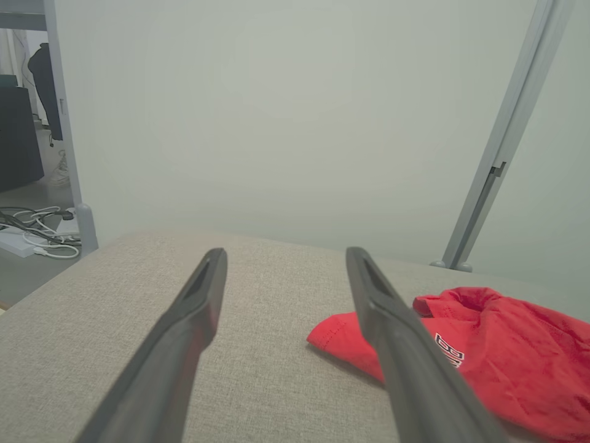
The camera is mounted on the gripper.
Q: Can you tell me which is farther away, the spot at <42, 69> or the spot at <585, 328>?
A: The spot at <42, 69>.
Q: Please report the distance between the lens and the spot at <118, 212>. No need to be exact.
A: Its depth is about 79 centimeters.
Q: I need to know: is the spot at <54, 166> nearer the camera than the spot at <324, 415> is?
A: no
